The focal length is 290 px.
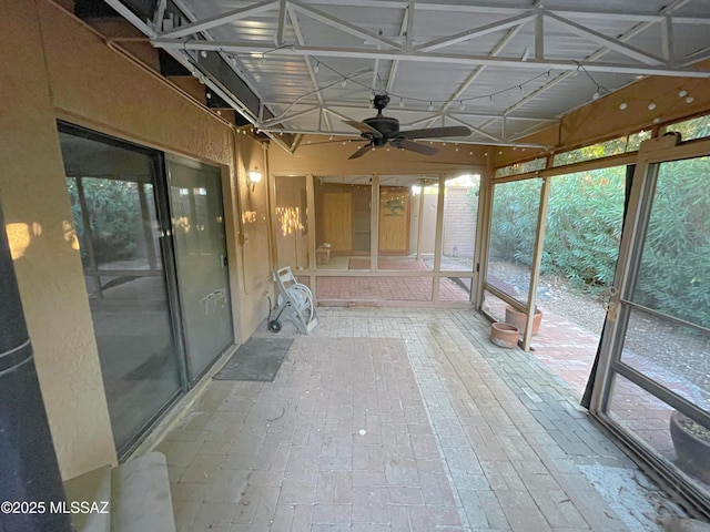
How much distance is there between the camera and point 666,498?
1.91 meters

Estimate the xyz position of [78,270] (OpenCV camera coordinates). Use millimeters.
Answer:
(-1537, 28, 1631)

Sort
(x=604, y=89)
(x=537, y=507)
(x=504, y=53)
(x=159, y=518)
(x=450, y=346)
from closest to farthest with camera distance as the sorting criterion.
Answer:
(x=159, y=518) < (x=537, y=507) < (x=504, y=53) < (x=604, y=89) < (x=450, y=346)

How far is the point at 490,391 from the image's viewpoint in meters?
2.99

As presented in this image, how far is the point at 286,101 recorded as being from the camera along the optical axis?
3391 mm

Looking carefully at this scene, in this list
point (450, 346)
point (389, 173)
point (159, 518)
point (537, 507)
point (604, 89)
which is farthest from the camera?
point (389, 173)

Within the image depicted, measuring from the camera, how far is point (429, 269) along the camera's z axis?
553 cm

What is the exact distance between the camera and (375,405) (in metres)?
2.77

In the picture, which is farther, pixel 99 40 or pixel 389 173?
pixel 389 173

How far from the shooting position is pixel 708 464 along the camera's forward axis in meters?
1.85

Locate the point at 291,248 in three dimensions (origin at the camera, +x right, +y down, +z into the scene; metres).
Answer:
(-1.21, -0.33, 5.57)

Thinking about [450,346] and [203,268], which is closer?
[203,268]

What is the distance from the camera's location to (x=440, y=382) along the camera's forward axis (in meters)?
3.13

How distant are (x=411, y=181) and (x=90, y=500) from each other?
595 centimetres

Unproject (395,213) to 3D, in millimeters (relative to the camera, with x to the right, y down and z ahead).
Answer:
(880, -1146, 6387)

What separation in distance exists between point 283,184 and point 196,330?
3.19 m

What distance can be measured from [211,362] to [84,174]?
2.28 m

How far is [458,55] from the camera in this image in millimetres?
1688

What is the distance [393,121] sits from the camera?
8.20ft

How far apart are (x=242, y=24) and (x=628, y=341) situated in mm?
3768

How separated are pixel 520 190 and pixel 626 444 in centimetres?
323

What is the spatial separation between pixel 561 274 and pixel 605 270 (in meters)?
0.79

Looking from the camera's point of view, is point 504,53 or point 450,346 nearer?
point 504,53
